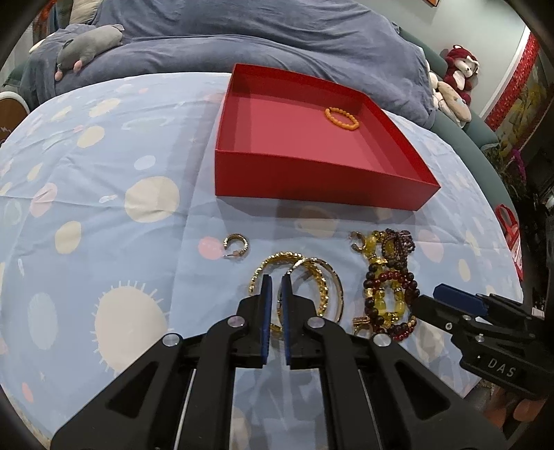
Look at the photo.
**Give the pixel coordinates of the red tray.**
(311, 187)

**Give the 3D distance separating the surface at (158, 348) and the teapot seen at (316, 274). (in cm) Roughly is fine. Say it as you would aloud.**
not in view

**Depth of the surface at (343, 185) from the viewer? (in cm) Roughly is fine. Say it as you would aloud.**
eighteen centimetres

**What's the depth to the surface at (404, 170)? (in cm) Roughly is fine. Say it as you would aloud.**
twenty-five centimetres

